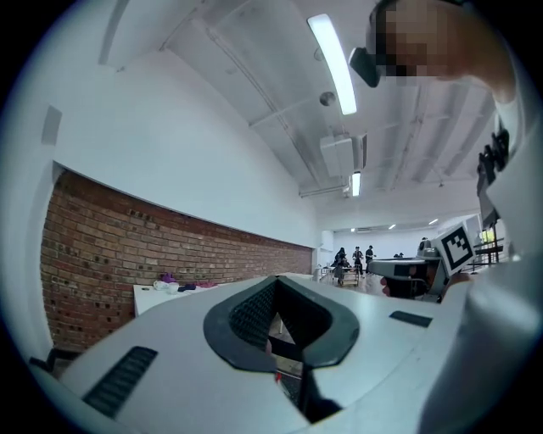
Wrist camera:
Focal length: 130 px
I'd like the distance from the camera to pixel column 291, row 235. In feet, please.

around 9.0ft

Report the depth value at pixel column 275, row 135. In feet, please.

around 6.7ft

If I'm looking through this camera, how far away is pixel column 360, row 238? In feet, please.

around 18.3ft

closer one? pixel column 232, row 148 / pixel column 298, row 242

pixel column 232, row 148

